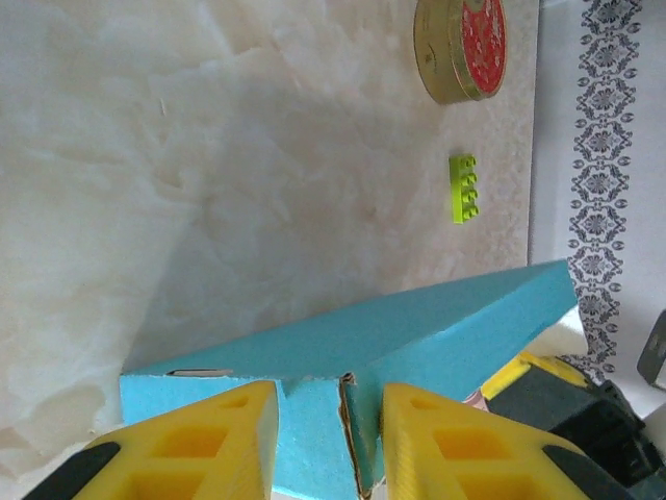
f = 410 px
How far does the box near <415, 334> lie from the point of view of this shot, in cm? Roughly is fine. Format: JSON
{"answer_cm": 12}

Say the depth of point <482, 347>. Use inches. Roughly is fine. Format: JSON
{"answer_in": 5}

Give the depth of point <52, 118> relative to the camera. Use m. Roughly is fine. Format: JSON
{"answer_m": 0.15}

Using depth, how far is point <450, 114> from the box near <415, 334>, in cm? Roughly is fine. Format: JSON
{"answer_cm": 32}

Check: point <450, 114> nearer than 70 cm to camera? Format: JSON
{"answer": true}

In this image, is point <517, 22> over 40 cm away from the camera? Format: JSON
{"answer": true}

